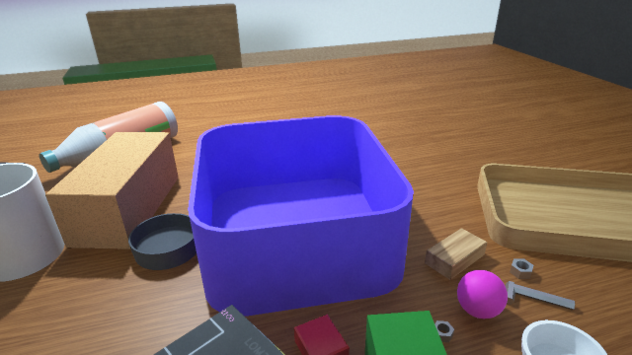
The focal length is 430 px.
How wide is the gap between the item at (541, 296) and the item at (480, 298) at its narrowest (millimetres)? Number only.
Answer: 12
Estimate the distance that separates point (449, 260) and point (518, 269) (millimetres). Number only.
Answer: 71
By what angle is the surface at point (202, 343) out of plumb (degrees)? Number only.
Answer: 90
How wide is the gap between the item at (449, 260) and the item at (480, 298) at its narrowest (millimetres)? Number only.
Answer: 21
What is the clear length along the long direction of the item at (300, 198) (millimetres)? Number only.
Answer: 221
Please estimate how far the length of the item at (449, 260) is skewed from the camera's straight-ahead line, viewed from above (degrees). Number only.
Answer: 52
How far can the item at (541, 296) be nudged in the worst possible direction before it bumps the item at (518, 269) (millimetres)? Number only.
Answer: 16
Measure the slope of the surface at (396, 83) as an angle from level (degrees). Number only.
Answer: 0
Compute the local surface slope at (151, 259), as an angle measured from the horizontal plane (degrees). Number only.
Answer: 87
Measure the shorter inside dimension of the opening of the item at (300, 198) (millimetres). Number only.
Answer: 198
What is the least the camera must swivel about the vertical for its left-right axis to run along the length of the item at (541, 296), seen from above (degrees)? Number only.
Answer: 26
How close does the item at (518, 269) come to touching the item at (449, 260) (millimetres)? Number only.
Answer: 29
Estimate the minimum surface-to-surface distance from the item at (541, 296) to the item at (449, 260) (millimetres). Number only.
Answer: 39
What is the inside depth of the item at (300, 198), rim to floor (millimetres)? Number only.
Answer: 94
